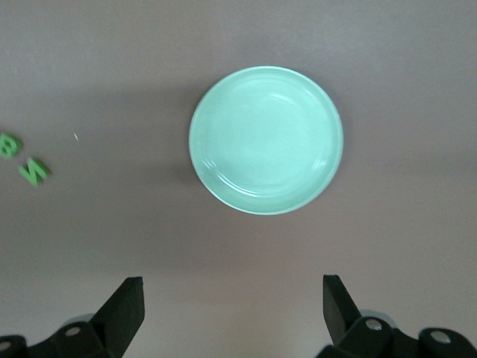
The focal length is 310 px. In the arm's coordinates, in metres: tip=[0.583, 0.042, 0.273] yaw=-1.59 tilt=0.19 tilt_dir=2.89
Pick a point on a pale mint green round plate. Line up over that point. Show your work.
Pale mint green round plate: pixel (266, 139)
Spot straight below the gripper: (252, 154)
Error right in the picture ≈ 0.019 m
Error up in the picture ≈ 0.021 m
Picture right, in the arm's axes = (cos(yaw), sin(yaw)) = (cos(-1.59), sin(-1.59)) = (-0.019, -1.000)
Picture up, in the arm's axes = (-sin(yaw), cos(yaw)) = (1.000, -0.019)
Move = error right · picture right + error up · picture up = 0.019 · (-0.019, -1.000) + 0.021 · (1.000, -0.019) = (0.021, -0.019) m
Goal = tip + move = (0.583, 0.042) + (0.021, -0.019) = (0.604, 0.023) m
Distance to move = √(0.021² + (-0.019)²) = 0.028 m
Lined up already (within 0.02 m)? 0.028 ≥ 0.02, so no
